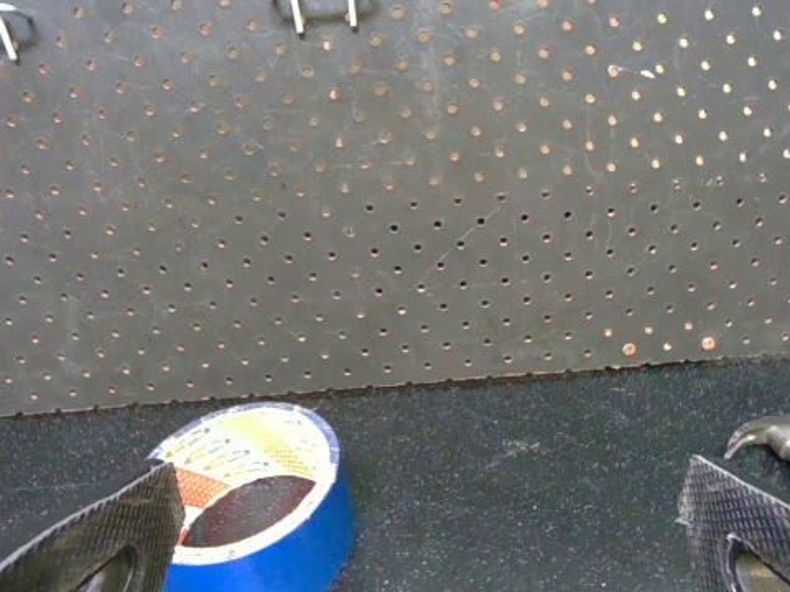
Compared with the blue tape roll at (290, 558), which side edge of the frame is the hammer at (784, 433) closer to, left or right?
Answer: Right
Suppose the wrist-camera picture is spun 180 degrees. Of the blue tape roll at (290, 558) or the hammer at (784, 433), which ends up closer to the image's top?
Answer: The blue tape roll
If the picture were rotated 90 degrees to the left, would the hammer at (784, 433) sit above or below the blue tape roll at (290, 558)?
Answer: Above
